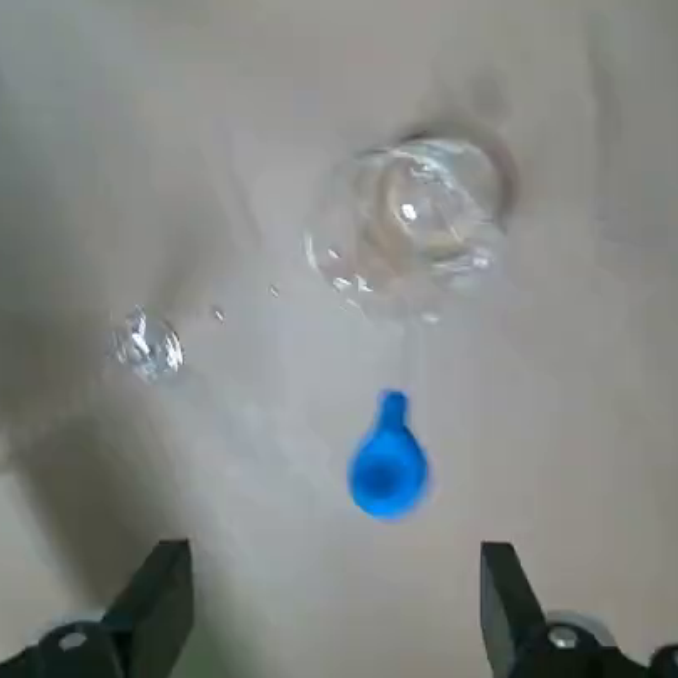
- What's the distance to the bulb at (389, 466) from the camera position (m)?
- Close to 0.244 meters.
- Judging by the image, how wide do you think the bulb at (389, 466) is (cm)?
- Maybe 2.8 centimeters.
